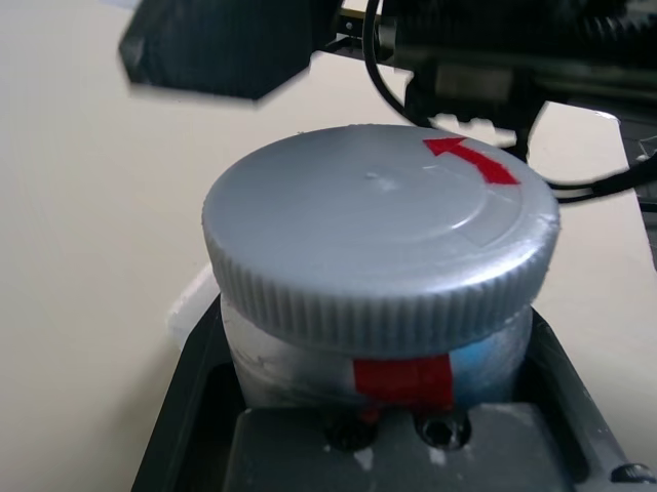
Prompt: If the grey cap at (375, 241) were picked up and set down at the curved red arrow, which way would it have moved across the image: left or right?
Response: right

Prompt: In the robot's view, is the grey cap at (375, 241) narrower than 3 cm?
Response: no

